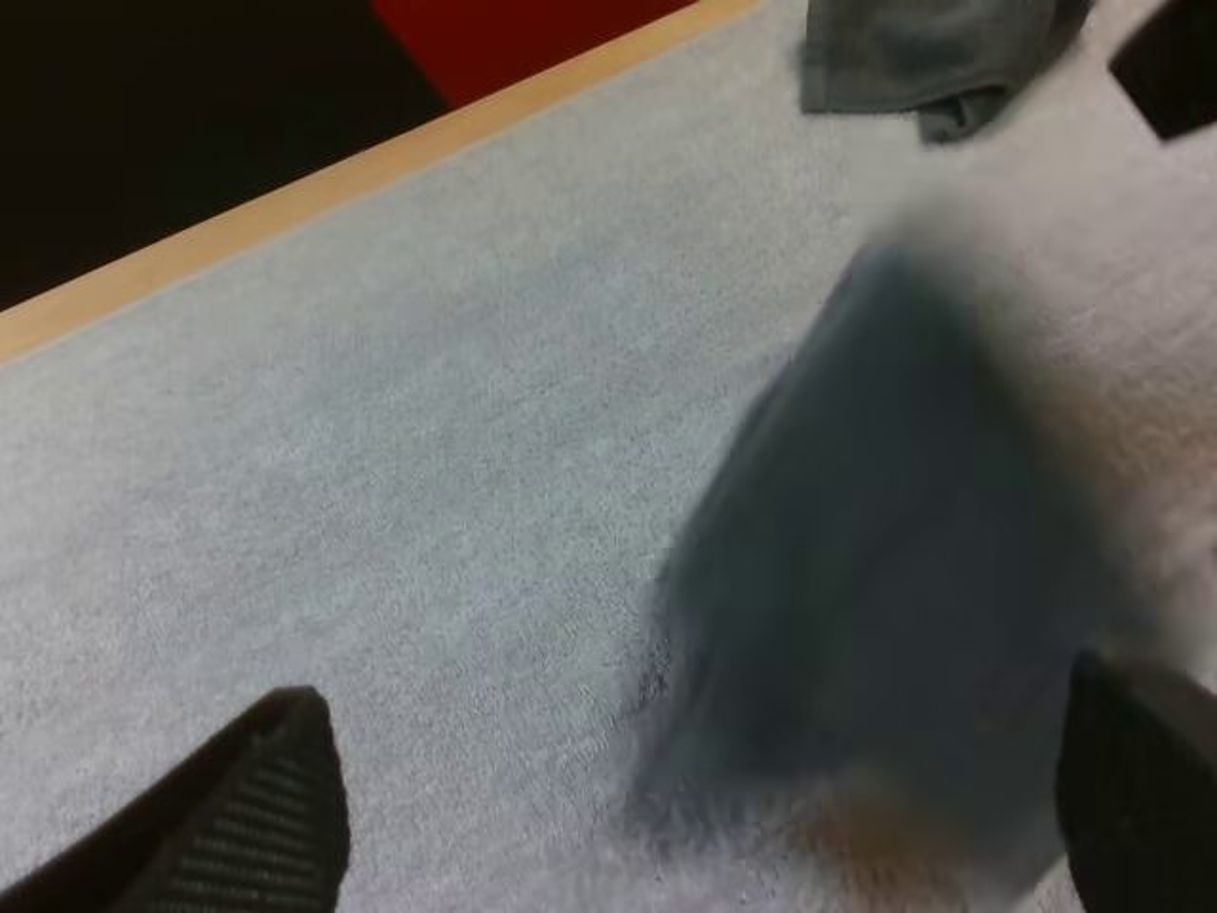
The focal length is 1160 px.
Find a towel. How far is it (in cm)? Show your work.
Pixel: (953, 61)
Opposite edges: (803, 71), (1041, 71)
Apparent size = 1041 - 803 = 238 px
Real size ≈ 12.8 cm
Depth = focal length × real size / apparent size = 1160 × 12.8 / 238 = 62.4 cm
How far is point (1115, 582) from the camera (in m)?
0.446
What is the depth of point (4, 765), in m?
0.456
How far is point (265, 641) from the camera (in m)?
0.477
